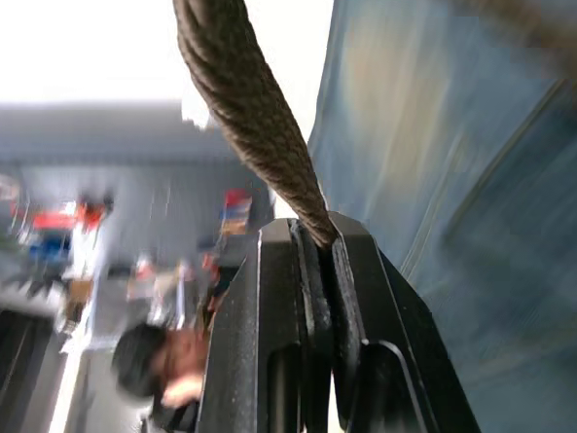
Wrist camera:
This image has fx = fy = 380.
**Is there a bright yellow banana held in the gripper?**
No

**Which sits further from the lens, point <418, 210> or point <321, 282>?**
Point <418, 210> is farther.

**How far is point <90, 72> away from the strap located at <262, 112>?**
Somewhere around 90.7 cm.

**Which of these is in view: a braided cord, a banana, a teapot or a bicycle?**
Cord

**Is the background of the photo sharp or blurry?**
The background is blurry and out of focus.

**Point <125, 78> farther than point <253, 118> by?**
Approximately 76.1 cm.

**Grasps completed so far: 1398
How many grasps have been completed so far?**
So far, 1398 grasps have been completed.

